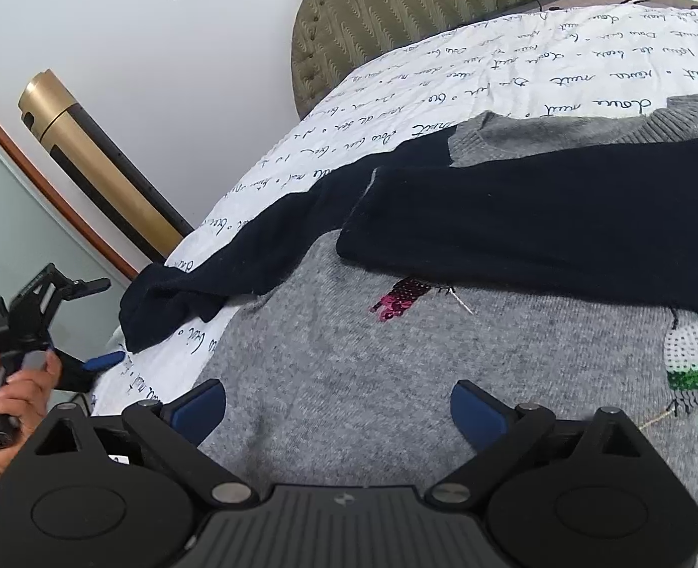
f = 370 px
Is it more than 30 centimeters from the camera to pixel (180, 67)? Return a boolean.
true

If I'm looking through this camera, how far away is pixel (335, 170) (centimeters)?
roughly 34.1 centimeters

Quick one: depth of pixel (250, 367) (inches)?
roughly 8.8 inches

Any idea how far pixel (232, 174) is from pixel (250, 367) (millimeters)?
roughly 866 millimeters

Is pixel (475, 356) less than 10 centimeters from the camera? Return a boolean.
false

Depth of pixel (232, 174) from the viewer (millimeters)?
roughly 970 millimeters

